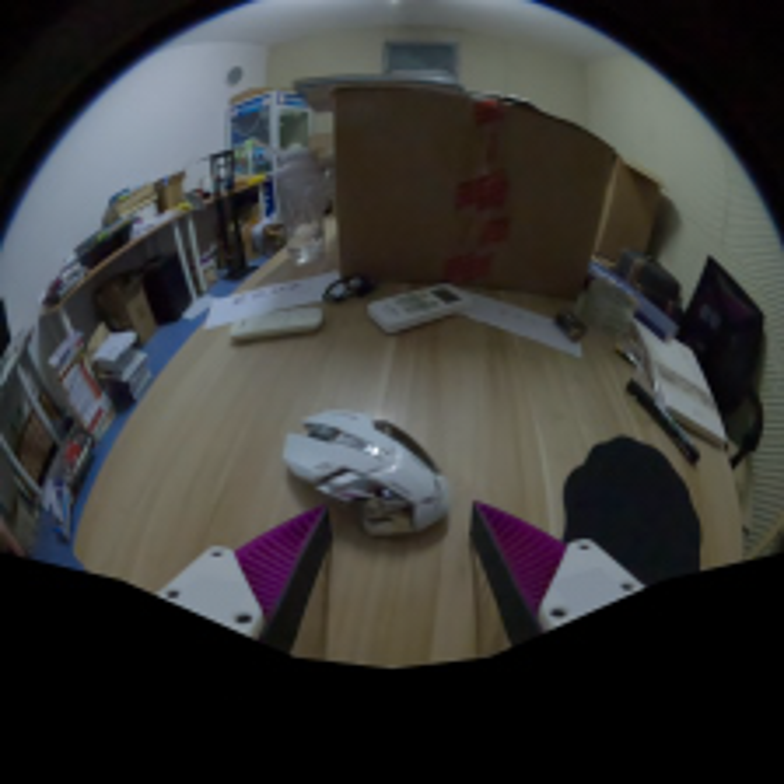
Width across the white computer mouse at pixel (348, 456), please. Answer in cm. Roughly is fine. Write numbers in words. Six centimetres
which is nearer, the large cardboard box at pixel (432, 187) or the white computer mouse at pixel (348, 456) The white computer mouse
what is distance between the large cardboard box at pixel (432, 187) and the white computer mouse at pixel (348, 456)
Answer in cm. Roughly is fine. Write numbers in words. Thirty-six centimetres
